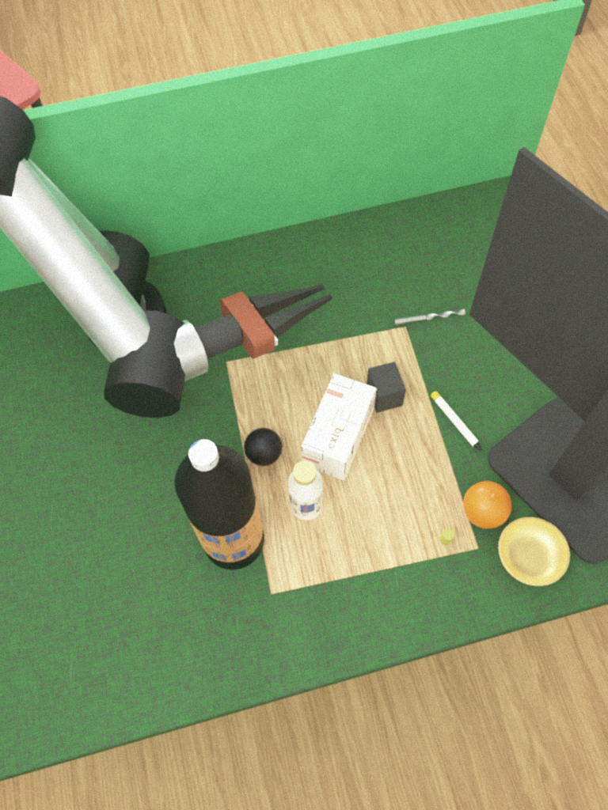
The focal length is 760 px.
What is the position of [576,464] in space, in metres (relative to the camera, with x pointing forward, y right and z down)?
(1.030, 0.370, 0.081)

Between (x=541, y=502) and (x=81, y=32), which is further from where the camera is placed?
(x=81, y=32)

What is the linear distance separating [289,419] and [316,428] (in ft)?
0.31

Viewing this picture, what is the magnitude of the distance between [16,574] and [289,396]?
47.3 cm

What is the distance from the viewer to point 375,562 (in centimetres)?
106.6

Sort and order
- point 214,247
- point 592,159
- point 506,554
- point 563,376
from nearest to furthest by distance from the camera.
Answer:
point 563,376 → point 506,554 → point 214,247 → point 592,159

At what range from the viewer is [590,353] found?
0.91 m

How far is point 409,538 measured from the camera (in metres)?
1.08

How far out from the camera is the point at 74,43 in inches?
105.97

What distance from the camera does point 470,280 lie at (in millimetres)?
1282

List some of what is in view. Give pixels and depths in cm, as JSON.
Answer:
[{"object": "box", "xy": [339, 426], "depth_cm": 108.6}]

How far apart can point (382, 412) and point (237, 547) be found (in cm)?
33.1

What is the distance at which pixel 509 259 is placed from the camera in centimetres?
93.1

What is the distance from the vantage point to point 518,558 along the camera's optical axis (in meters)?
1.06

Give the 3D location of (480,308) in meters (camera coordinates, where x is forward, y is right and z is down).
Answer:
(1.049, 0.244, -0.133)

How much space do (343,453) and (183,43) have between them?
215.5 cm

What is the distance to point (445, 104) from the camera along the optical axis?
1195 mm

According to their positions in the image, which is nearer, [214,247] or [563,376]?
[563,376]
